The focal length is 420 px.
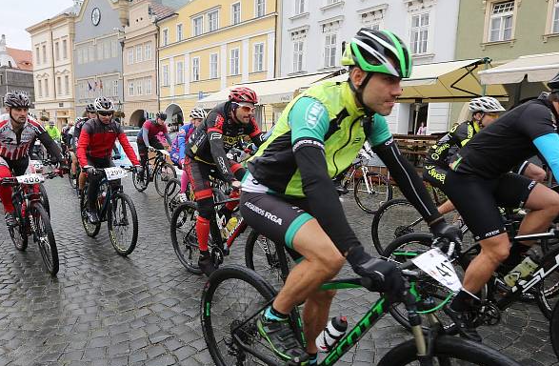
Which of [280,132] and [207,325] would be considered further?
[207,325]

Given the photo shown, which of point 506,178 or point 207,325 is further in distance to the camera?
point 506,178

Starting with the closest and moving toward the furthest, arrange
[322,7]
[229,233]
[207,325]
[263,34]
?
[207,325]
[229,233]
[322,7]
[263,34]

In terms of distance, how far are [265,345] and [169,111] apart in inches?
1427

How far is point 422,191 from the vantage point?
2.41 metres

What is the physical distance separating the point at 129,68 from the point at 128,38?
9.46ft

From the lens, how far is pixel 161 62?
125 ft

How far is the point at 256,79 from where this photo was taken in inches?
1089

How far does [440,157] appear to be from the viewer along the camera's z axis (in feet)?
21.1

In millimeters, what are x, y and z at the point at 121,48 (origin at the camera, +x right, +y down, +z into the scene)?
(-16252, -13827, 43665)

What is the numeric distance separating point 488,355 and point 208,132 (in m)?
3.72

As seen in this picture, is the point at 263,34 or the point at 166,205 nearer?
the point at 166,205

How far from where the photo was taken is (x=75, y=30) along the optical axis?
2046 inches

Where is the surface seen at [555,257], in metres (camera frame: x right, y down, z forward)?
(2.01, 0.54, 2.97)

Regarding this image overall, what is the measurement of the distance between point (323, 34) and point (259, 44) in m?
5.80

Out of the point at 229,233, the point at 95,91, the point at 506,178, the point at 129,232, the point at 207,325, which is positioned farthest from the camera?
the point at 95,91

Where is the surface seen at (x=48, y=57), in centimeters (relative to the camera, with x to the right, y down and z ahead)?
(-3084, -1664, 5667)

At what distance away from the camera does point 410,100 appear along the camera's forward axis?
1539 cm

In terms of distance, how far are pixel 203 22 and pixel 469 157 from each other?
1282 inches

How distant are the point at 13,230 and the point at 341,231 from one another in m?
5.90

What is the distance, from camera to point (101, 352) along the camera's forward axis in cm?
322

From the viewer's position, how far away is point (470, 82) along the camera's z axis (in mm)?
12586

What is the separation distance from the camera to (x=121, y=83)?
44.3m
